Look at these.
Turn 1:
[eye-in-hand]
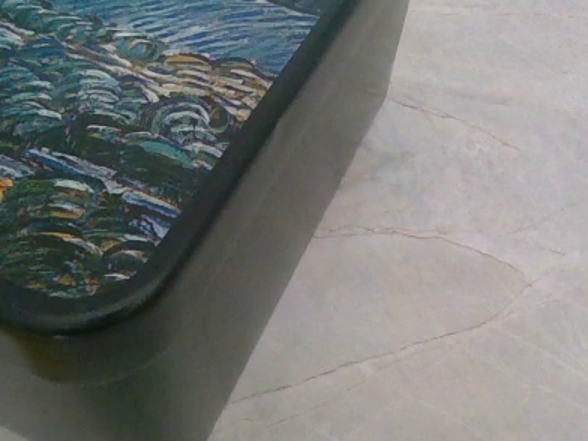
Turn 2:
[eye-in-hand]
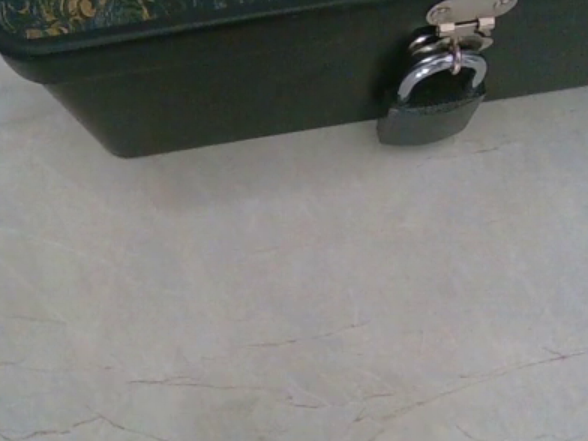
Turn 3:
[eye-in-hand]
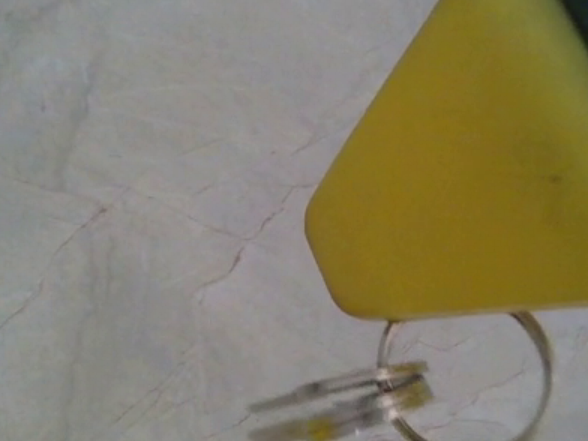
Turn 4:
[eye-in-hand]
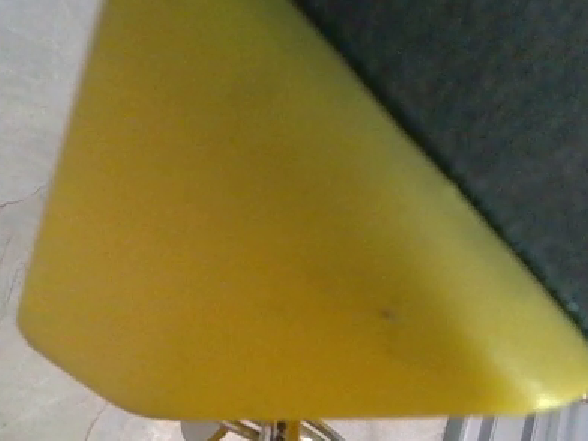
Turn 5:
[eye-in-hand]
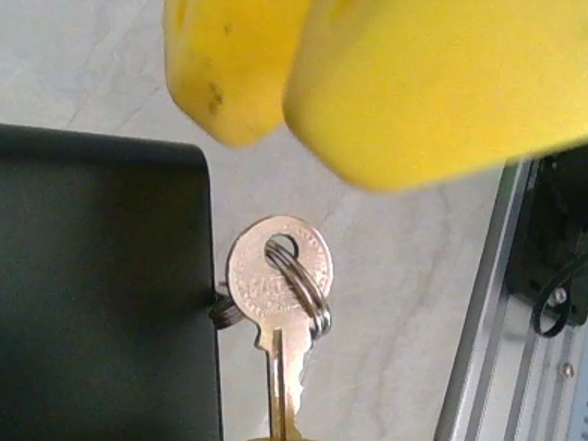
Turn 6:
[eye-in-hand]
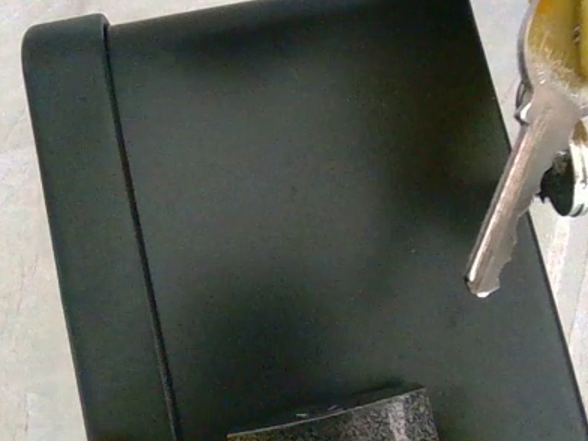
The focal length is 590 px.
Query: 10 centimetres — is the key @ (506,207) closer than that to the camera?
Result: yes
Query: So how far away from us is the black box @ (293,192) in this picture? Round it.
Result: around 10 centimetres
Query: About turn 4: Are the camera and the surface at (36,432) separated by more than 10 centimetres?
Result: yes
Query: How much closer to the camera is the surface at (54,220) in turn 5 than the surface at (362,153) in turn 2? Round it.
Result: 11 centimetres
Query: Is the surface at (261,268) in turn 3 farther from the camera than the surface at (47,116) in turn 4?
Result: yes
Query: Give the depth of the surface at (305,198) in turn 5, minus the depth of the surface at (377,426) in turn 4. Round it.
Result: 13 centimetres
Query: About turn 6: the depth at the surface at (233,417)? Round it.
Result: around 10 centimetres
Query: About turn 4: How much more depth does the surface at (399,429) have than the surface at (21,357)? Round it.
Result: around 8 centimetres
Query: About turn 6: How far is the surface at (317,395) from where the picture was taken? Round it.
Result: around 10 centimetres
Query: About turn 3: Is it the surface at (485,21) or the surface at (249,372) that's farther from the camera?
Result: the surface at (249,372)
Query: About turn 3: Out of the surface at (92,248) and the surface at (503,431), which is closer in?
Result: the surface at (92,248)
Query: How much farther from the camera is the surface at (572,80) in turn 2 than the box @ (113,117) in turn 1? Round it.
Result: 13 centimetres
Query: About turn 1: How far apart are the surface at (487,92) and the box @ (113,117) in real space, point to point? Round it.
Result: around 18 centimetres
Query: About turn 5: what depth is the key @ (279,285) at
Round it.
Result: around 9 centimetres
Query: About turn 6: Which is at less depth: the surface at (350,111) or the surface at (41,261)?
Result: the surface at (350,111)
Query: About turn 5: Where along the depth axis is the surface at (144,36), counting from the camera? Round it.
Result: around 32 centimetres
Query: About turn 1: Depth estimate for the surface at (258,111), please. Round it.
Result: around 9 centimetres
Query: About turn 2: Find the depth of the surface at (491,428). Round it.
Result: around 20 centimetres
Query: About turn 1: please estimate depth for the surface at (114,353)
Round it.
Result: around 7 centimetres
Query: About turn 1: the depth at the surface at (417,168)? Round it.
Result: around 21 centimetres
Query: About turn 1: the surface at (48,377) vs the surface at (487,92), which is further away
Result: the surface at (487,92)
